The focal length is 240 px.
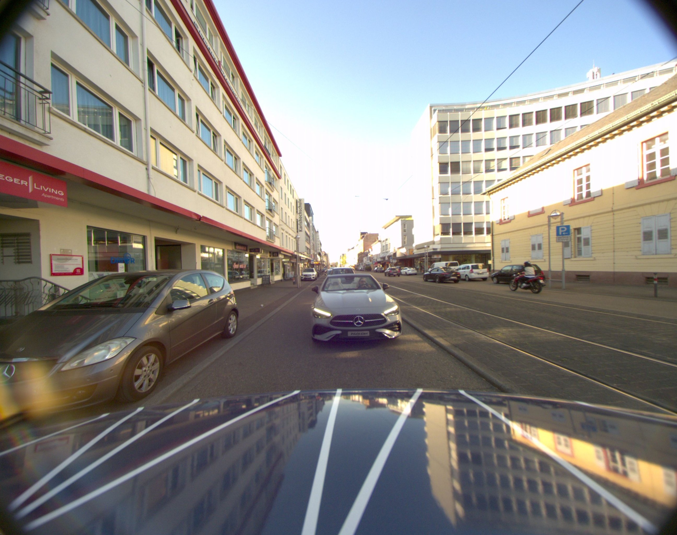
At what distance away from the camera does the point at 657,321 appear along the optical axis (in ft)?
20.2

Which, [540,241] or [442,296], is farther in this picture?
[540,241]

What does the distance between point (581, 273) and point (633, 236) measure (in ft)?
11.4

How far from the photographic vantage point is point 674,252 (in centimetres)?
1154

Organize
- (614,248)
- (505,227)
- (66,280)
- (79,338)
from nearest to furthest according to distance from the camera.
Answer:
(79,338) → (66,280) → (614,248) → (505,227)

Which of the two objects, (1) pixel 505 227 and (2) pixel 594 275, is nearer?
(2) pixel 594 275

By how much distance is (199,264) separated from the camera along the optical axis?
11.5 meters

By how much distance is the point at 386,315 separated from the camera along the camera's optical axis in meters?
4.50

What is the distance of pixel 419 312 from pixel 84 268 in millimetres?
9671

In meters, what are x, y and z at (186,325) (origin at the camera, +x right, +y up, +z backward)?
(-2.42, -0.88, -3.77)

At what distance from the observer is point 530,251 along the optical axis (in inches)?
789

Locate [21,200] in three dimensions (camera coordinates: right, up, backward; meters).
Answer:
(-5.25, 1.15, -3.93)

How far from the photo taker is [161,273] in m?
11.6

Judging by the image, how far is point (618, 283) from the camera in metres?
13.9

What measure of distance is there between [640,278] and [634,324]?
11310 millimetres

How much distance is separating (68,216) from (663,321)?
15.7 meters

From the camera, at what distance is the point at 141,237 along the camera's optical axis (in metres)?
8.08

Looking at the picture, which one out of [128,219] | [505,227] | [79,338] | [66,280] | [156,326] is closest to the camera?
[79,338]

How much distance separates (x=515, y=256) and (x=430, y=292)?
13.9 metres

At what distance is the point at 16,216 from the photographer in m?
5.09

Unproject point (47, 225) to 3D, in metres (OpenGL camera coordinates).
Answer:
(-6.65, 1.02, -5.41)

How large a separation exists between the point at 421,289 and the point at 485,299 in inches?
197

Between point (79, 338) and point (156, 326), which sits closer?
point (79, 338)
